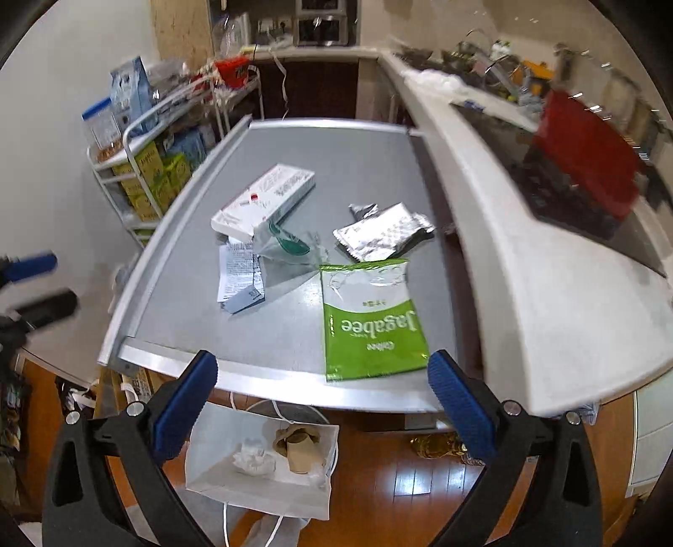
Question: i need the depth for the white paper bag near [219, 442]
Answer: 0.432 m

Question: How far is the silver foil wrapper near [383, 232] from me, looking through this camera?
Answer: 0.289 m

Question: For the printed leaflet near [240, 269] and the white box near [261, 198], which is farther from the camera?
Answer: The white box

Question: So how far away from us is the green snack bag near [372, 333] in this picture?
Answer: 0.233 m

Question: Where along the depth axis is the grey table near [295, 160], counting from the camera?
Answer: 0.412 m

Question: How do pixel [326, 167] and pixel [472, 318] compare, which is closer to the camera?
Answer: Pixel [472, 318]

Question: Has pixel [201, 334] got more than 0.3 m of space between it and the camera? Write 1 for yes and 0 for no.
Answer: 0

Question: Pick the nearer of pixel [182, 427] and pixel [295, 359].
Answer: Pixel [182, 427]

